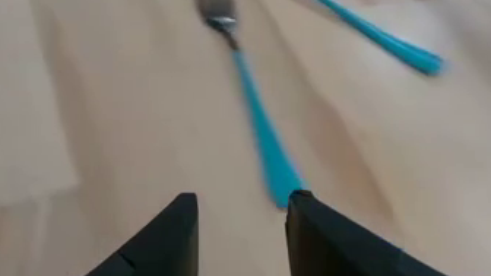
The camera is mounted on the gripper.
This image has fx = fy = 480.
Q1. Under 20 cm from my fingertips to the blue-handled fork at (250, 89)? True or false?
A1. true

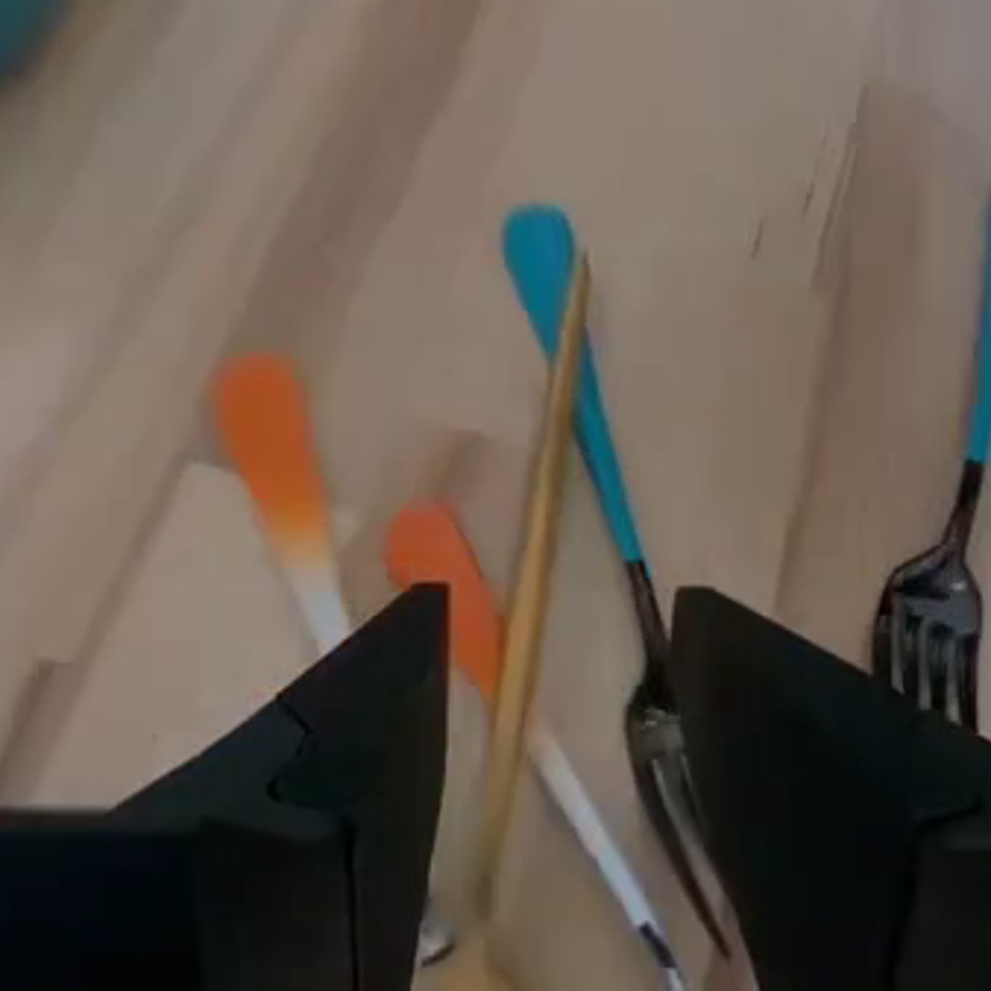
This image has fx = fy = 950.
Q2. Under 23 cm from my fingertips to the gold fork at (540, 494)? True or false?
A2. true

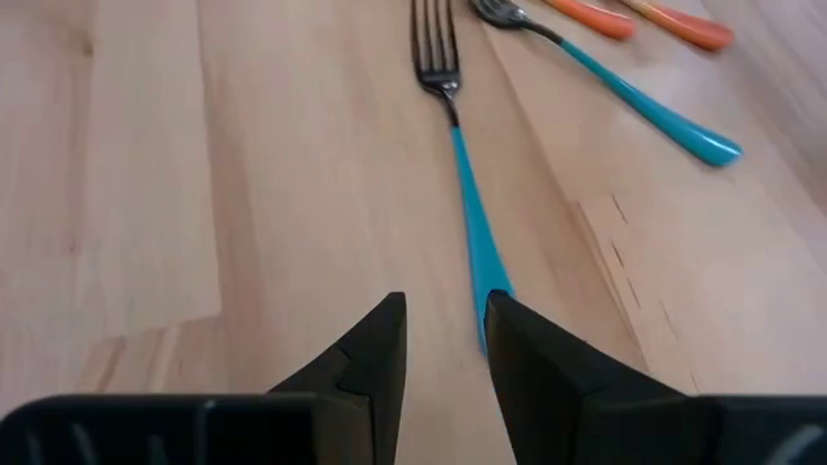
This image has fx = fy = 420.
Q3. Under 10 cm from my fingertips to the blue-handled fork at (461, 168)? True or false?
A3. true

